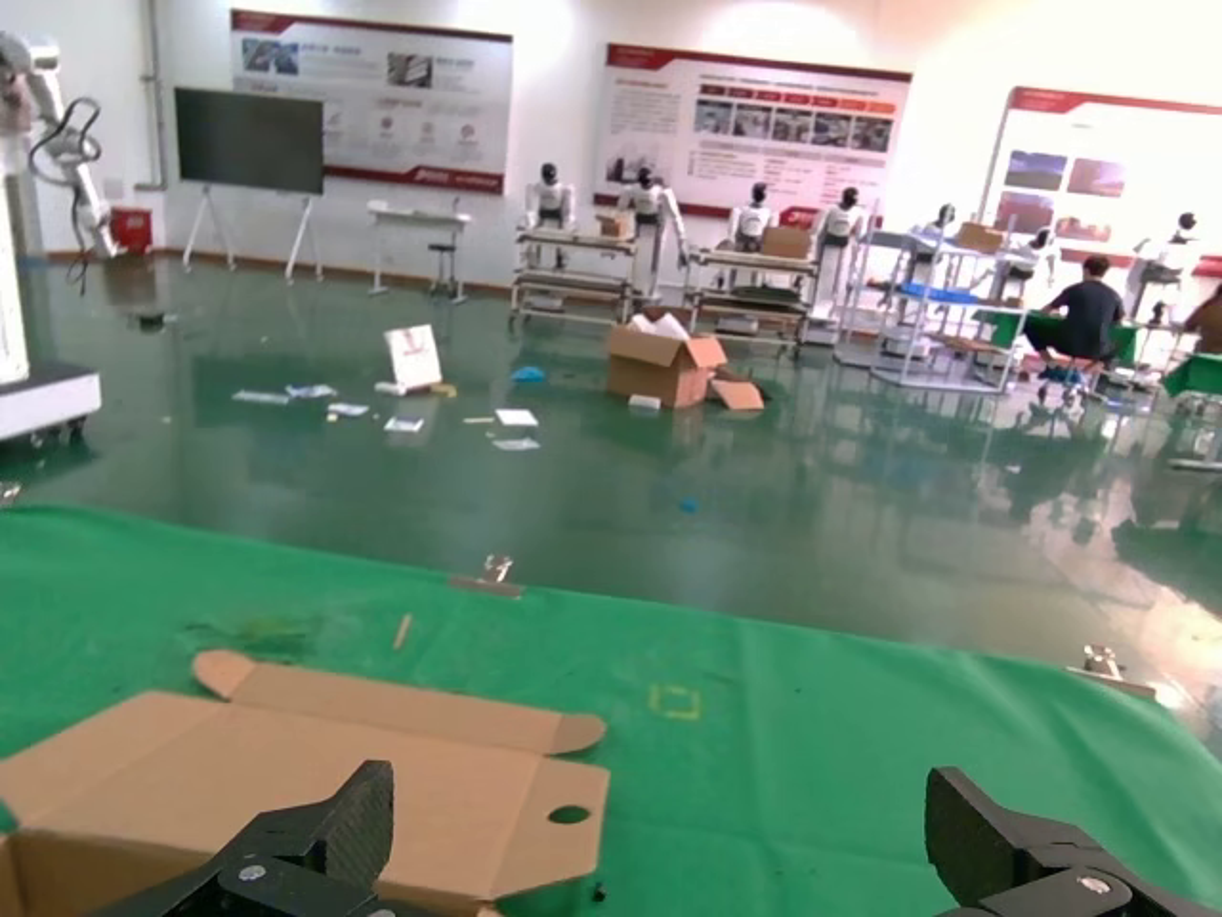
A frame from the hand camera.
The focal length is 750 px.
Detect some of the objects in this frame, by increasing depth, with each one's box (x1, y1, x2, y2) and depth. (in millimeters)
- flattened cardboard box: [0, 651, 609, 917]; 397 mm
- white poster board: [384, 325, 443, 392]; 4114 mm
- flattened cardboard box: [607, 325, 726, 409]; 4362 mm
- white humanoid robot: [1125, 212, 1201, 325]; 6321 mm
- white poster board: [981, 88, 1222, 264]; 6324 mm
- white poster board: [596, 44, 911, 225]; 6817 mm
- white poster board: [231, 10, 514, 195]; 6864 mm
- metal workbench: [684, 248, 817, 355]; 6866 mm
- white humanoid robot: [525, 162, 577, 271]; 6869 mm
- white humanoid robot: [815, 187, 865, 309]; 6907 mm
- black television screen: [176, 88, 323, 195]; 6912 mm
- white humanoid robot: [619, 166, 687, 302]; 6949 mm
- white humanoid robot: [716, 181, 779, 287]; 6971 mm
- metal workbench: [510, 229, 636, 327]; 7079 mm
- white desk: [367, 201, 474, 304]; 7095 mm
- red box: [109, 208, 153, 254]; 7108 mm
- black stool: [428, 243, 462, 302]; 7321 mm

